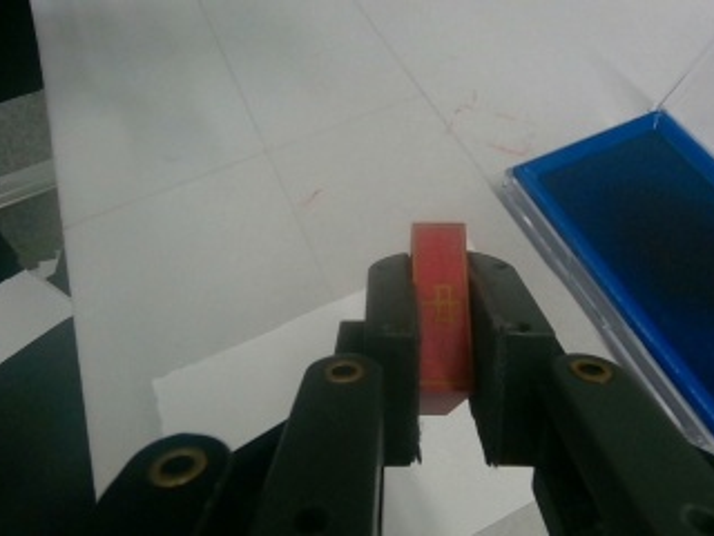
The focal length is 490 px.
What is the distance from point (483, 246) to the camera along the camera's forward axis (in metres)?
0.215

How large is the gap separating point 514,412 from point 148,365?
17.5 centimetres

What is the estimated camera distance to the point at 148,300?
0.734 feet

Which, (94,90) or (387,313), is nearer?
(387,313)

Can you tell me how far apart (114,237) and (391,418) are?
8.24 inches

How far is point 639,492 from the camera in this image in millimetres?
47

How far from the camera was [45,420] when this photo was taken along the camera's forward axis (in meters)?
0.230

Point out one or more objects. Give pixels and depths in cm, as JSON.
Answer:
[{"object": "small red stamp block", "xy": [440, 313], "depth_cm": 9.1}]

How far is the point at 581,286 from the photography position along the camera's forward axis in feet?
0.643

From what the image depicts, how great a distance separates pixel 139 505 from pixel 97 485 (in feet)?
0.529

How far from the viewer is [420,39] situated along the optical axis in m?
0.291

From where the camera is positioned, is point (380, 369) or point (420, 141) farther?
point (420, 141)

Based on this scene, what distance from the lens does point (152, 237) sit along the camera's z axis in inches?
9.48

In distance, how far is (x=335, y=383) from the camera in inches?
2.73

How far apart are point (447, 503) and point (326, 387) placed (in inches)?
4.85

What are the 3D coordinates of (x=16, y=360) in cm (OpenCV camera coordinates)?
(-17.1, 4.7, 25.6)

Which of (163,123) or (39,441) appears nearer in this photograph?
(39,441)

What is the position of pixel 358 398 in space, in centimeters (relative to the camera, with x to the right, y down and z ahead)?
(0.0, 1.8, 6.6)
